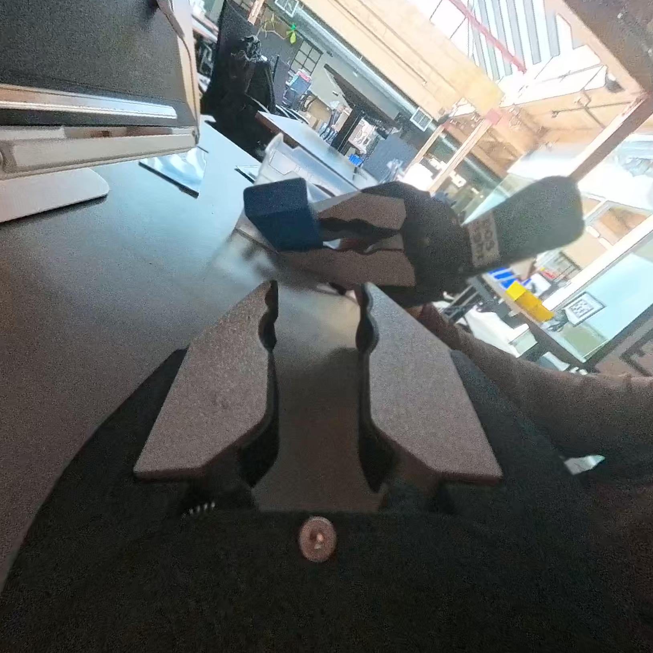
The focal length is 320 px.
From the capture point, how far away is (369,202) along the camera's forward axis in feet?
0.726

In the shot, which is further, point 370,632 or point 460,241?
point 460,241

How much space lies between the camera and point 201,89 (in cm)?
359.8

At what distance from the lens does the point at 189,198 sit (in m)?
0.393

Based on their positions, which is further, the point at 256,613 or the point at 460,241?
the point at 460,241

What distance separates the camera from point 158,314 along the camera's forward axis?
234 millimetres

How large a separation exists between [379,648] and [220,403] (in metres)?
0.052

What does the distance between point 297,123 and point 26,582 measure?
2.639 meters

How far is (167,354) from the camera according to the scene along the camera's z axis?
8.44 inches

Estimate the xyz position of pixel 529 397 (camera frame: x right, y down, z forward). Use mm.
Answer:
(240, 81, 391)

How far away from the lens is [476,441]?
2.77 inches

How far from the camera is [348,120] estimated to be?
2583mm

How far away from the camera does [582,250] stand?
4573mm

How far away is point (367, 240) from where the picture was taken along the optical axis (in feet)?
0.813

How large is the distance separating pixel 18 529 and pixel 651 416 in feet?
1.742

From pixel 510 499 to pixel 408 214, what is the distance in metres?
0.218

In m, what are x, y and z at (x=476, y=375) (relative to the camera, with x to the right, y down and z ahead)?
(0.040, 0.012, 0.087)

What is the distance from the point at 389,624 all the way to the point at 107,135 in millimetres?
245

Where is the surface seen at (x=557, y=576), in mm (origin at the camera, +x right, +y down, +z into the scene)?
(35, 38, 51)

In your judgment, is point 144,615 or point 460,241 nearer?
point 144,615

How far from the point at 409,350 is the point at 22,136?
169mm
